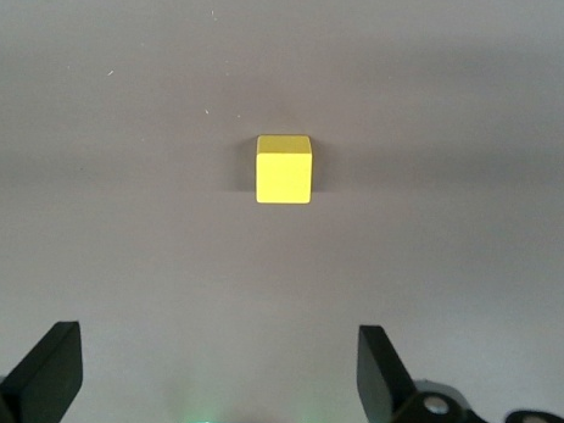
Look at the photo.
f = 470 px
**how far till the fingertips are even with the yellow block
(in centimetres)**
25.8

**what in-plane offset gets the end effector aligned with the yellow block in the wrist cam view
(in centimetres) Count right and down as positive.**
(+3.8, -3.1)

